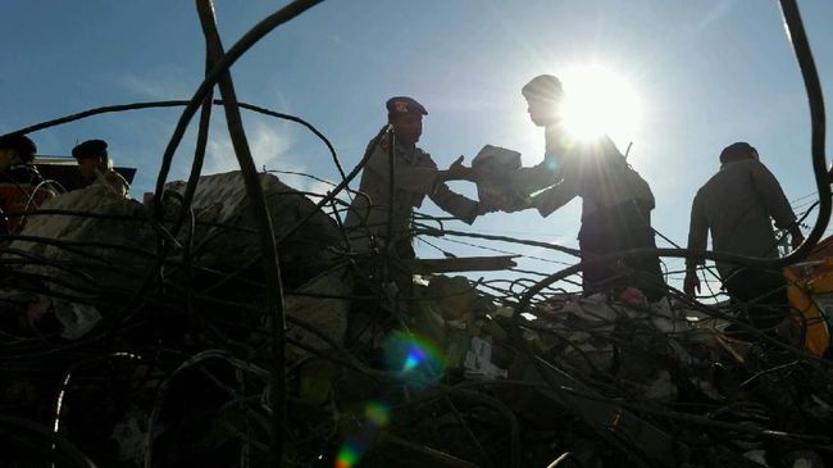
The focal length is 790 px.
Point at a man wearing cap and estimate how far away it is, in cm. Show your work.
Location: (599, 195)
Edges: (527, 85), (652, 300)
Span in the image = √((652 - 527)² + (300 - 85)²) = 249 px
Real span ≈ 136.8 cm
Distance from the camera = focal length × real span / span in the image = 790 × 136.8 / 249 = 434.0 cm
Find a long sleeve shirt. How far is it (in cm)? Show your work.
Location: (582, 176)
Edges: (518, 171), (646, 182)
Span in the image = √((646 - 518)² + (182 - 171)²) = 128 px
Real span ≈ 71.4 cm
Distance from the camera = focal length × real span / span in the image = 790 × 71.4 / 128 = 440.7 cm
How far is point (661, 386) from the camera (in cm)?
334.6
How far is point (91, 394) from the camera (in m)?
2.796
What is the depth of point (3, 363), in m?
2.629
